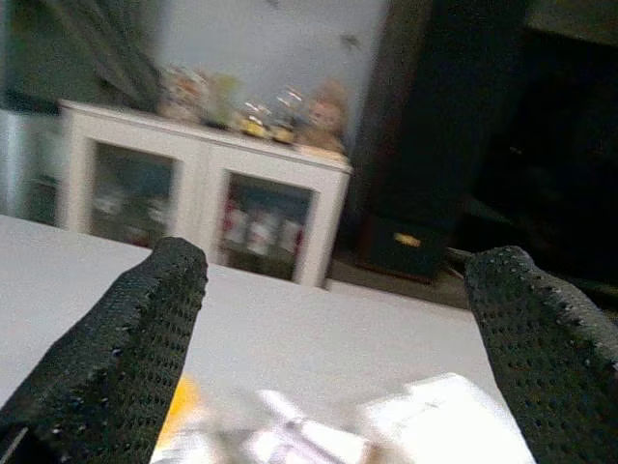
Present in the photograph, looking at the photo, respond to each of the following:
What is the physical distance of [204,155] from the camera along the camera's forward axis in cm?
97.6

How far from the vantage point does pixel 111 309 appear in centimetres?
6.7

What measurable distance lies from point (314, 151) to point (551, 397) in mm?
999

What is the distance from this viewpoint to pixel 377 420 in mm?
321

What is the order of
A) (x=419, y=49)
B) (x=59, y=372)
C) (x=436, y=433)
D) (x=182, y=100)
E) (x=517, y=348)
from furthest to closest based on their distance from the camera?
(x=182, y=100)
(x=419, y=49)
(x=436, y=433)
(x=517, y=348)
(x=59, y=372)

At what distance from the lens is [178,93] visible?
3.929 ft

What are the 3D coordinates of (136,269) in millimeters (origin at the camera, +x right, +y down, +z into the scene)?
(-35, 8, 79)

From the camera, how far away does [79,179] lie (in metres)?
1.010

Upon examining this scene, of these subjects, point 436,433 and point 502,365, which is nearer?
point 502,365

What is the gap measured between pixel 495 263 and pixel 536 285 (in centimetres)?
1.4

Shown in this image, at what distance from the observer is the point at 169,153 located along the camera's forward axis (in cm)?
97.9

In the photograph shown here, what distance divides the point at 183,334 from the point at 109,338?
2.7cm

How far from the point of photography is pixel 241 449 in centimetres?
27.5

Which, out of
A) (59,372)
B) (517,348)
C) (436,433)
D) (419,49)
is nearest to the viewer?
(59,372)

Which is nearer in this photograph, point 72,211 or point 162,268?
point 162,268

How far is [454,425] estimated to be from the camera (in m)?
0.335

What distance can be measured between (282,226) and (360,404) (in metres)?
0.747

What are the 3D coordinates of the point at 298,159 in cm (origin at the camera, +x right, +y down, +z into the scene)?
(-2.0, -17.2, 96.1)

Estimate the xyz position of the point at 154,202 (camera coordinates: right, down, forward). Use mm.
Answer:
(-411, -71, 1051)

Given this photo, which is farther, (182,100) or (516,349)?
(182,100)

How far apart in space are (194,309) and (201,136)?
93.7cm

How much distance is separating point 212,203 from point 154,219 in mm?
180

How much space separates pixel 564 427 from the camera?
68 mm
